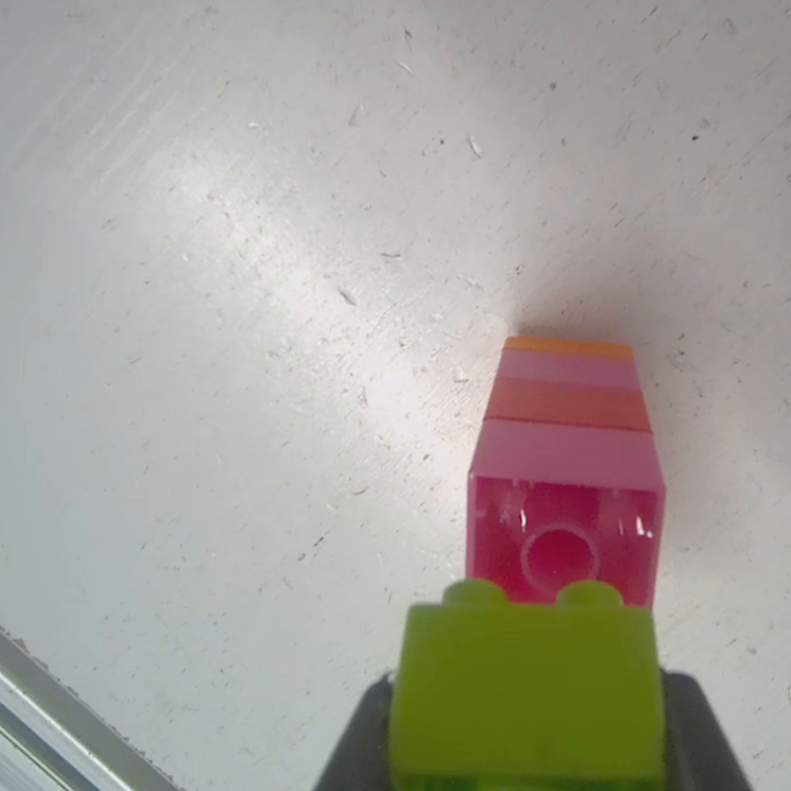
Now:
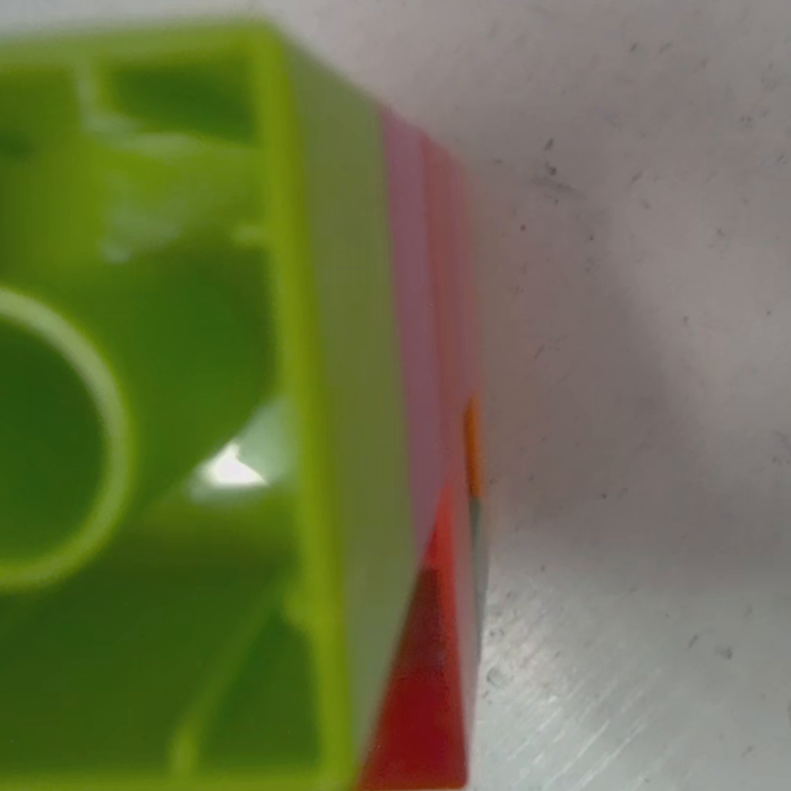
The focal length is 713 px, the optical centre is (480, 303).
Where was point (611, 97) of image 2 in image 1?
[726, 312]
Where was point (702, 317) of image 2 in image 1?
[766, 452]
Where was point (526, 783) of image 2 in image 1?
hidden
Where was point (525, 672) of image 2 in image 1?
hidden
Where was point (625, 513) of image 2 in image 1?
[699, 561]
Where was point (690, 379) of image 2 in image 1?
[753, 487]
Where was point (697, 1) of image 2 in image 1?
out of view
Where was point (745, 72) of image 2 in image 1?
out of view
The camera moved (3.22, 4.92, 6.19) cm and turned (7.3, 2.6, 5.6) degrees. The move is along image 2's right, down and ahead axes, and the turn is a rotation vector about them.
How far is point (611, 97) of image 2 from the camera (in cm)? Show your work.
In image 1: (726, 312)
Lens distortion: small, but non-square pixels can throw off triangulation
Depth by eye ≈ 11.3 cm
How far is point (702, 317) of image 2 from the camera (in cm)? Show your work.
In image 1: (766, 452)
Lens distortion: small, but non-square pixels can throw off triangulation
Depth by eye ≈ 11.8 cm
